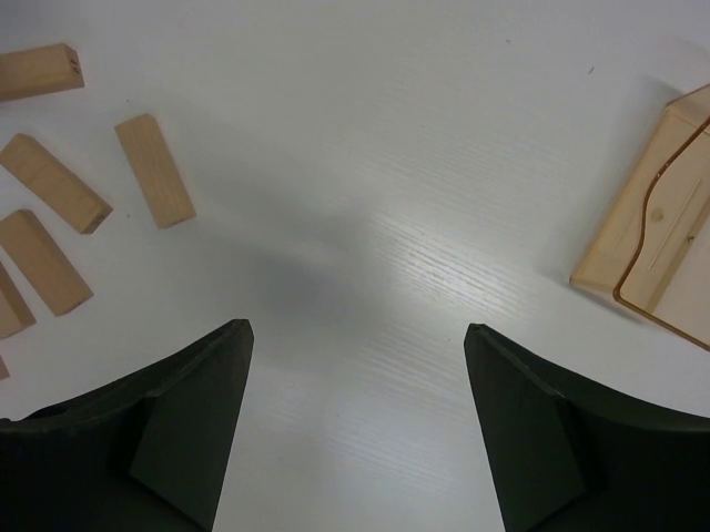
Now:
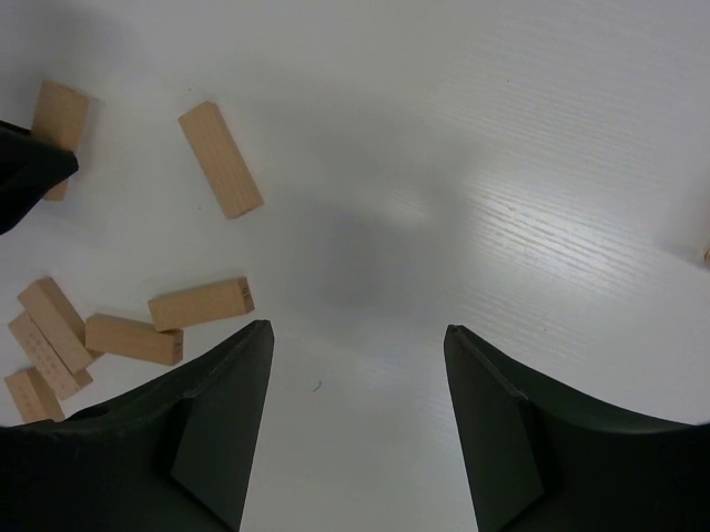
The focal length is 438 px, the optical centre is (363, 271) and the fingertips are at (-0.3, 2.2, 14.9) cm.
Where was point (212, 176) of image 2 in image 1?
[146, 185]
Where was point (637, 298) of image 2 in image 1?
[522, 313]
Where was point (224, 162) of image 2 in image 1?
[160, 172]
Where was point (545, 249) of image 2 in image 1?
[449, 270]
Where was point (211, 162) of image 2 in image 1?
[146, 171]
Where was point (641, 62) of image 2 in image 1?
[524, 123]
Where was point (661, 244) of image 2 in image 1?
[538, 268]
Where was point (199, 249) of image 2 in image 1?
[125, 258]
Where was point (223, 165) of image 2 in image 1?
[158, 175]
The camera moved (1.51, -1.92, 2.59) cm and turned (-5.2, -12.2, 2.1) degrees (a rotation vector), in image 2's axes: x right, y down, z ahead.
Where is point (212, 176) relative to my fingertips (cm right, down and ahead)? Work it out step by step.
Match in image 1: (146, 185)
Lens distortion: small
Corrected for the turn = (146, 185) rotated by (5.2, 12.2, -2.1) degrees = (246, 157)
Shift in x = 246 − 212 = 34 px
Pixels from centre = 246 − 363 = -117 px
Depth = (focal length × move right − pixels from centre × move ahead) / shift = (438 × 1.51 − (-117) × 2.59) / 34 = (661.38 − (-303.03)) / 34 = 964.41 / 34 = 28.4 cm
Right of the camera = (x − centre x) × depth / focal length = (212 − 363) × 28.4 / 438 = -9.8 cm
Down from the camera = (y − centre y) × depth / focal length = (176 − 271) × 28.4 / 438 = -6.2 cm
Offset = (right, down, depth) − fingertips = (-9.8, -6.2, 28.4) − (-0.3, 2.2, 14.9) = (-9.5, -8.4, 13.5) cm
If I closed now, would that point be between the fingertips? no
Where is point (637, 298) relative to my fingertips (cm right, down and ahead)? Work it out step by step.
Match in image 1: (522, 313)
Lens distortion: small
Corrected for the turn = (522, 313) rotated by (5.2, 12.2, -2.1) degrees = (638, 267)
Shift in y = 267 − 298 = -31 px
Pixels from centre = 267 − 271 = -4 px
Depth = (focal length × move down − pixels from centre × move ahead) / shift = (438 × (-1.92) − (-4) × 2.59) / (-31) = (-840.96 − (-10.36)) / (-31) = -830.6 / (-31) = 26.8 cm
Right of the camera ≈ 17.0 cm
Down from the camera ≈ 1.7 cm
Offset = (right, down, depth) − fingertips = (17.0, 1.7, 26.8) − (-0.3, 2.2, 14.9) = (17.3, -0.5, 11.9) cm
If I closed now, would that point be between the fingertips? no
